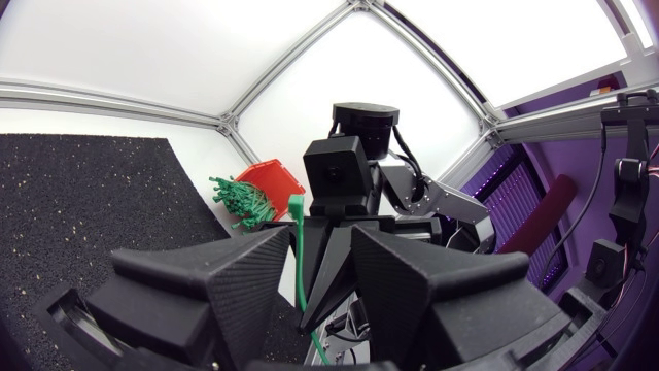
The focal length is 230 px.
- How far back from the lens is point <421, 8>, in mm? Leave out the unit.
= 551
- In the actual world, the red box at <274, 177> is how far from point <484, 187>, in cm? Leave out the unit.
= 251.1
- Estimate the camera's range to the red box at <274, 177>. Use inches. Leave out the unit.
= 28.0
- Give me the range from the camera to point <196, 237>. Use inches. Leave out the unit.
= 15.3
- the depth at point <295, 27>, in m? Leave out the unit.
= 0.712
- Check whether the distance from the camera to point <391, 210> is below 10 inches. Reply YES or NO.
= NO
